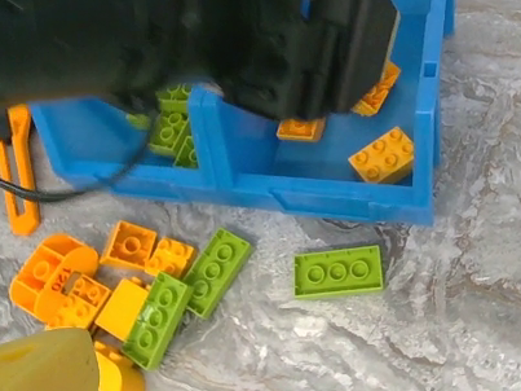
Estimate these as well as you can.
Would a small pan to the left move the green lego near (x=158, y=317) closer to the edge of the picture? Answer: No.
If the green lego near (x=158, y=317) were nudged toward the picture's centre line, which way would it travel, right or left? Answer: Right.
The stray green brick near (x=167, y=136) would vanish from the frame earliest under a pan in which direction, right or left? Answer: Right.
